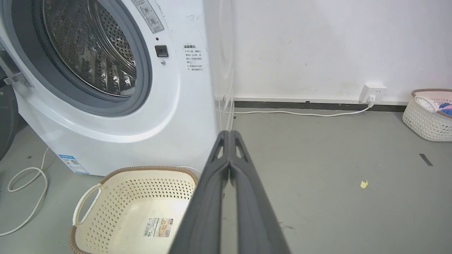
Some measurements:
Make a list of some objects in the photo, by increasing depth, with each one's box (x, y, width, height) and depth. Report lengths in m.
- beige plastic laundry basket: [69, 166, 128, 88]; 0.569 m
- white washing machine: [0, 0, 234, 176]; 0.581 m
- white wall socket: [359, 83, 28, 20]; 0.810 m

